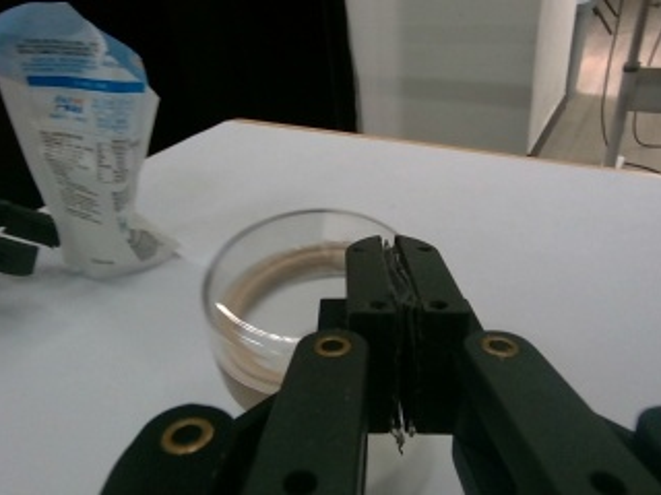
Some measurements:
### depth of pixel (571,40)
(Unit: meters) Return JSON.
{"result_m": 2.010}

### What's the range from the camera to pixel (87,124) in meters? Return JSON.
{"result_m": 0.304}

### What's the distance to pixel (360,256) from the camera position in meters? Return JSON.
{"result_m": 0.107}

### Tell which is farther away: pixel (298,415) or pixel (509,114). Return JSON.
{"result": "pixel (509,114)"}

